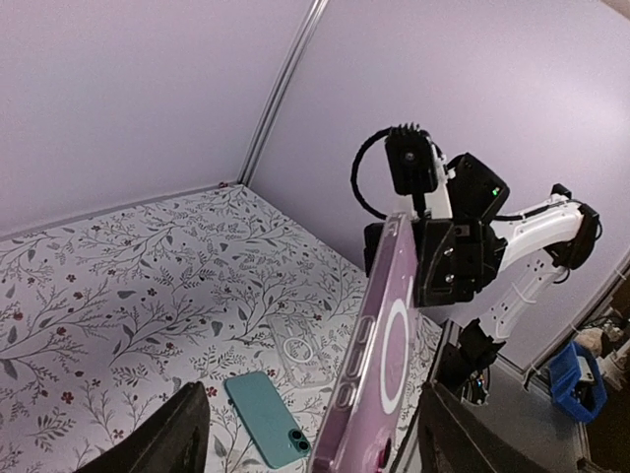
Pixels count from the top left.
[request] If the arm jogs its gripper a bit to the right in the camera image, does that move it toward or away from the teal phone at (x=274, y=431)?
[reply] Away from
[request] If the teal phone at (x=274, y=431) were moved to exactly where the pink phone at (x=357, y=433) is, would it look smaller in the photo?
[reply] No
